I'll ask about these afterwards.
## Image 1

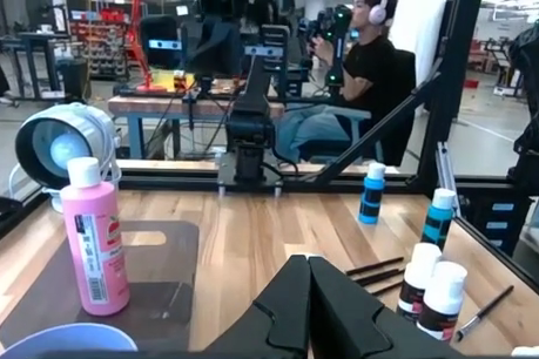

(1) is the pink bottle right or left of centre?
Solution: left
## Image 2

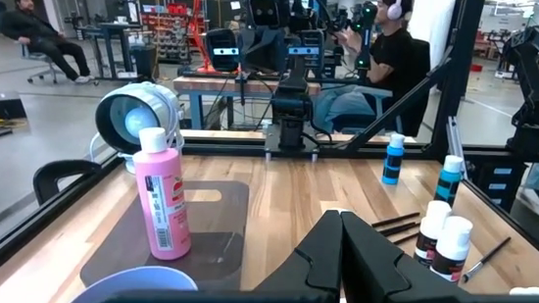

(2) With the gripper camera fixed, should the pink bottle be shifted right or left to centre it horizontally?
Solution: right
